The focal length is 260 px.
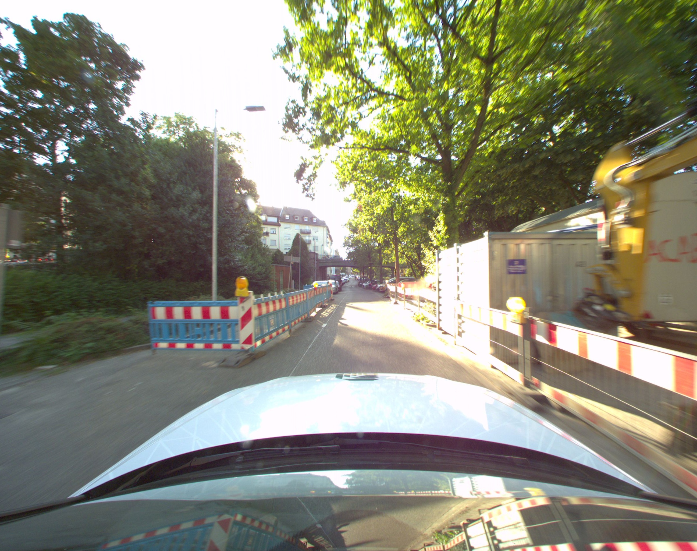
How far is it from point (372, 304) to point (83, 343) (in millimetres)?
11491

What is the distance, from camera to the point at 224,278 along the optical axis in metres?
17.2

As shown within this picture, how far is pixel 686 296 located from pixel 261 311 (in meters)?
7.59

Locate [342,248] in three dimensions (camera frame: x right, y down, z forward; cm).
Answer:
(-169, -417, 4269)

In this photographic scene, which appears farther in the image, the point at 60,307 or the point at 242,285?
the point at 242,285

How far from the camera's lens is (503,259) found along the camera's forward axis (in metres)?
4.43

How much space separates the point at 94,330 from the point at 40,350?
0.90 meters

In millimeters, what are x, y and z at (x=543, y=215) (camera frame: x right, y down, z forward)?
(5065, -1527, 6948)

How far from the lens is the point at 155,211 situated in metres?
10.9

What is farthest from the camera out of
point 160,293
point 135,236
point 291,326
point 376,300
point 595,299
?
point 376,300

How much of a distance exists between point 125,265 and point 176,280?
3.13 meters

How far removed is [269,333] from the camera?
19.4 feet

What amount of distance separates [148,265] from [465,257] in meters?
14.3

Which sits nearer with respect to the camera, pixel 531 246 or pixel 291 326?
pixel 531 246

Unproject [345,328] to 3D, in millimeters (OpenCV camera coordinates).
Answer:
(-234, 1574, 7655)

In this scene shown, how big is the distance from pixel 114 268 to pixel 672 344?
17.9m

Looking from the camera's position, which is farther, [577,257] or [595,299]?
[577,257]

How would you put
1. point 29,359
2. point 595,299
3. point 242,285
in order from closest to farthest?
point 595,299 → point 29,359 → point 242,285

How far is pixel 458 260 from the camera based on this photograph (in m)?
5.83

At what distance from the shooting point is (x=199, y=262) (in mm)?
14225

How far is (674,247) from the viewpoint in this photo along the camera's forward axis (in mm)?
4297

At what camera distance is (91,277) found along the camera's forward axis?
9324mm

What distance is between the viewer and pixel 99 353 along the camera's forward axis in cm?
510
